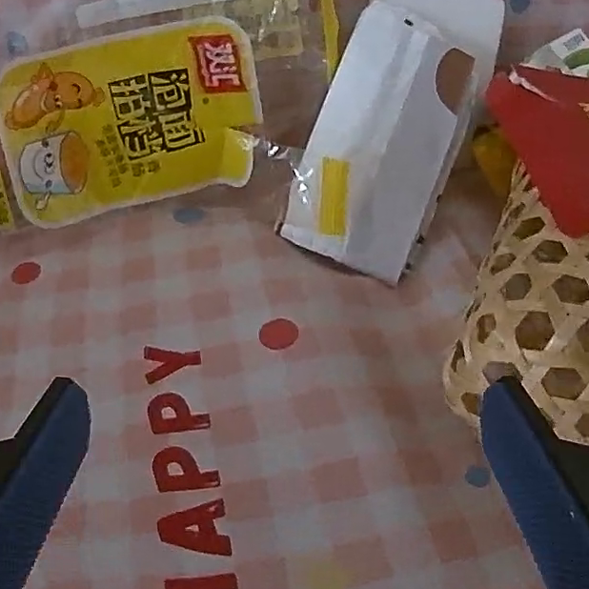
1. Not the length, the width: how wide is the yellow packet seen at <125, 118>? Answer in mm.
Probably around 81 millimetres.
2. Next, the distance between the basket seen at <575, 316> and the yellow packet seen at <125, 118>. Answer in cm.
Roughly 21.1 centimetres.
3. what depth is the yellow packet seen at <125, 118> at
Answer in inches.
Depth: 10.6 inches.
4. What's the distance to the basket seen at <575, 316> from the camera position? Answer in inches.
I'd say 5.7 inches.
